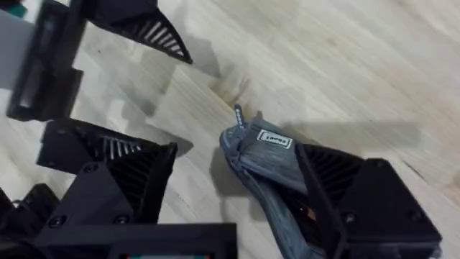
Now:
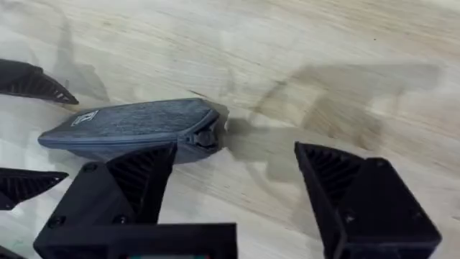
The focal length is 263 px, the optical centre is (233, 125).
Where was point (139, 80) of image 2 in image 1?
[340, 118]
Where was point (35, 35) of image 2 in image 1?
[235, 15]
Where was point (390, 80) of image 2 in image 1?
out of view
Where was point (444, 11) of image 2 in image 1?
out of view
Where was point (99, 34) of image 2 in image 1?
[315, 48]
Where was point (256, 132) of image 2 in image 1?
out of view
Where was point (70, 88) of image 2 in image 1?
[248, 89]
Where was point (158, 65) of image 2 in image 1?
[374, 113]
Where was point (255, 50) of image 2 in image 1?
out of view
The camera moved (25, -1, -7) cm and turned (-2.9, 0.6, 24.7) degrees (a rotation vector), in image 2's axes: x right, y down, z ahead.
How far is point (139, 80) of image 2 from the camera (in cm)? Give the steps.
Same point in image 1: (340, 118)
Lens distortion: small
With the camera's turn undone = (340, 118) rotated by (2.9, -0.6, -24.7) degrees = (322, 61)
Shift in x = 322 − 139 = 183 px
Pixels from centre = 322 − 233 = 89 px
Depth = (focal length × move right − pixels from centre × move ahead) / shift = (263 × 25 − 89 × (-7)) / 183 = (6575 − (-623)) / 183 = 7198 / 183 = 39.3 cm
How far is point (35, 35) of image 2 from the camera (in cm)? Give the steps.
Same point in image 1: (235, 15)
Lens distortion: small
With the camera's turn undone = (235, 15) rotated by (2.9, -0.6, -24.7) degrees = (182, 9)
Shift in x = 182 − 35 = 147 px
Pixels from centre = 182 − 233 = -51 px
Depth = (focal length × move right − pixels from centre × move ahead) / shift = (263 × 25 − (-51) × (-7)) / 147 = (6575 − 357) / 147 = 6218 / 147 = 42.3 cm
